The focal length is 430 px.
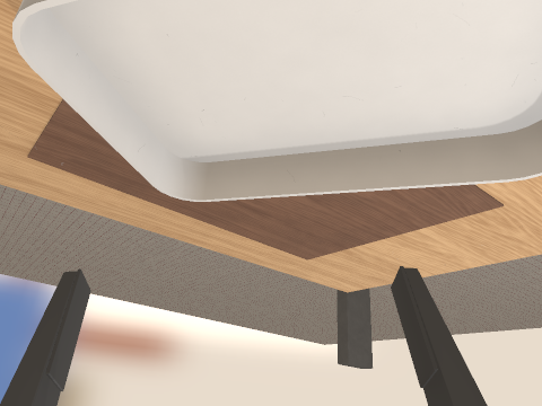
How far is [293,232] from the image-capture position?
467mm

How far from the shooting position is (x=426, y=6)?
0.665ft

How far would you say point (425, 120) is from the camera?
27.8cm

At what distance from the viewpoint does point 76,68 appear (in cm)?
22.9

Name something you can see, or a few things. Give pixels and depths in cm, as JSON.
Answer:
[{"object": "tray", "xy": [324, 89], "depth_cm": 25.6}]

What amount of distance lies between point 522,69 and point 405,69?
0.059 m

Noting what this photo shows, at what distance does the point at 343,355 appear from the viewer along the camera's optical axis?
1.882 metres

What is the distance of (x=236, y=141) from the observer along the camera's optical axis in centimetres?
31.0

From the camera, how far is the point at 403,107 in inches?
10.54

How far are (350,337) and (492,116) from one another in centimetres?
177.2

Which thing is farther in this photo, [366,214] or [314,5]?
[366,214]

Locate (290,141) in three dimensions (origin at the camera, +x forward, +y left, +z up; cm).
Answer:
(30.6, -1.4, 4.4)

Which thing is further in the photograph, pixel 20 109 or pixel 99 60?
pixel 20 109

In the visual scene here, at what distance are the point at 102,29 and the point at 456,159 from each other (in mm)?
228

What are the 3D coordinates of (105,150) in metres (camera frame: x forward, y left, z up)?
(0.336, 0.134, 0.042)

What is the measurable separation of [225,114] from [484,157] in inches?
6.63

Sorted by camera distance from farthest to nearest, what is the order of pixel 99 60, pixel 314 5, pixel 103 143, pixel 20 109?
pixel 103 143 → pixel 20 109 → pixel 99 60 → pixel 314 5

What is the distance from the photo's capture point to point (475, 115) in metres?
0.271
